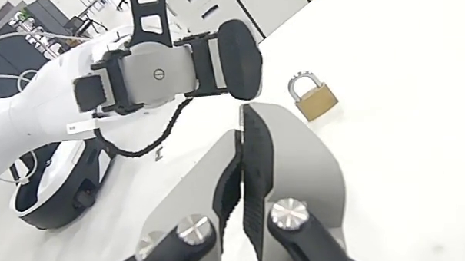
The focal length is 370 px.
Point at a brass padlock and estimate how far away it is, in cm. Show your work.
Pixel: (319, 100)
Endpoints: (295, 74), (324, 112)
Span in pixels = √((324 - 295)² + (112 - 74)²) = 48 px
Actual span ≈ 5.7 cm
Depth = focal length · actual span / span in pixels = 370 · 5.7 / 48 = 43.9 cm
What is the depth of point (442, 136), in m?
0.32
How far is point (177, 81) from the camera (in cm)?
29.1
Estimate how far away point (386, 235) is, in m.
0.29
